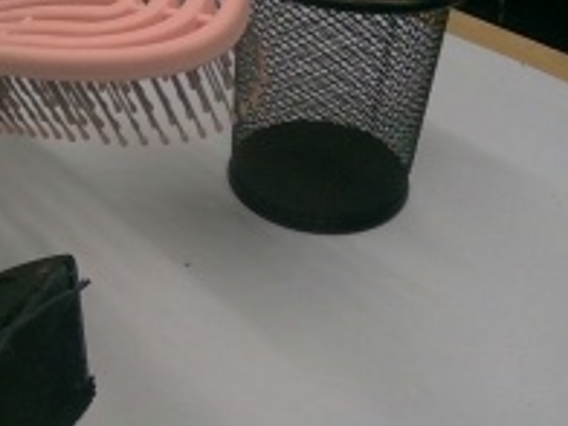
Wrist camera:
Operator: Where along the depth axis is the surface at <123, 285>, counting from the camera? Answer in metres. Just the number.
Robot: 0.230
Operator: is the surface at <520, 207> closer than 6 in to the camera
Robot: no
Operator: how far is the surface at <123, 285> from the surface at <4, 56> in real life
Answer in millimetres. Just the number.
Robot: 92
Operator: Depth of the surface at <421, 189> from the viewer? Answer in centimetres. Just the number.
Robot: 29.3
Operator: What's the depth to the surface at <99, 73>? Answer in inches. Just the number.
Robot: 6.3
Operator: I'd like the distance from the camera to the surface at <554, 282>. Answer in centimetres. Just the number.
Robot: 25.1
